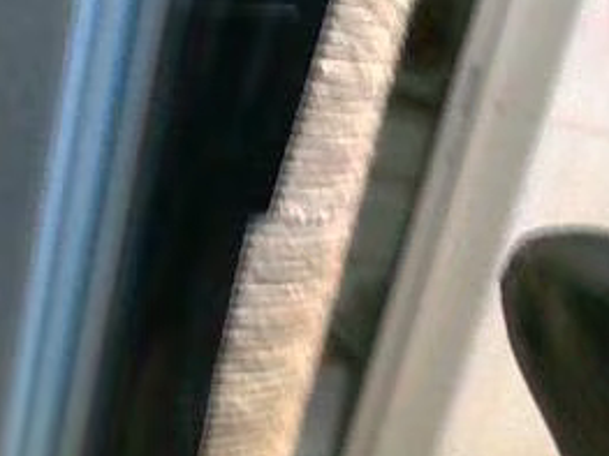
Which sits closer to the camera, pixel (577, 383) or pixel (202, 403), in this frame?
pixel (577, 383)
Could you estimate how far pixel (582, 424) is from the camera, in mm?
87
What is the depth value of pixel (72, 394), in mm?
118
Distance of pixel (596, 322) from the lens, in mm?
84
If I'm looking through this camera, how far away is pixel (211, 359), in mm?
118
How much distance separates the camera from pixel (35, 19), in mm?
93
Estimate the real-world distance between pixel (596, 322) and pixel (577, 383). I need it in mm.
6
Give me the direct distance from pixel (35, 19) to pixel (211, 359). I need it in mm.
48
